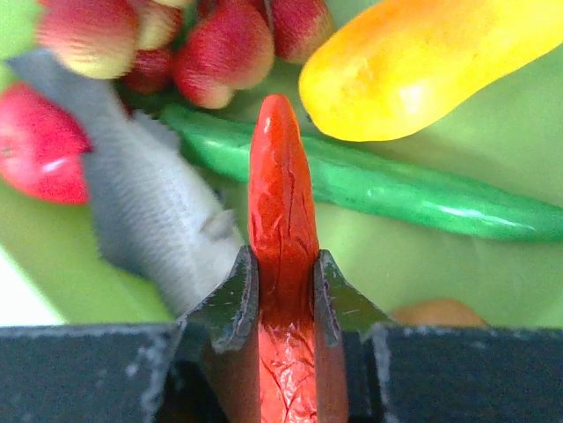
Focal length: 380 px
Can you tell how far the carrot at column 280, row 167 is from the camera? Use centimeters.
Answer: Approximately 11.6 cm.
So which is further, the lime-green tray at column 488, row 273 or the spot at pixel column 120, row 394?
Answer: The lime-green tray at column 488, row 273 lies farther out.
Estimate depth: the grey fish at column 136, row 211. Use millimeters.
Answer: About 203 mm.
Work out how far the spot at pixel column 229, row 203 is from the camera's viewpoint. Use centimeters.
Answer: Close to 22.6 cm.
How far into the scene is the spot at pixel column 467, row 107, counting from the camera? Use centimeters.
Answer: I'd say 19.3 cm.
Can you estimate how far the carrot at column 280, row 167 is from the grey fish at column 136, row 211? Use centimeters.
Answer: approx 11.6 cm
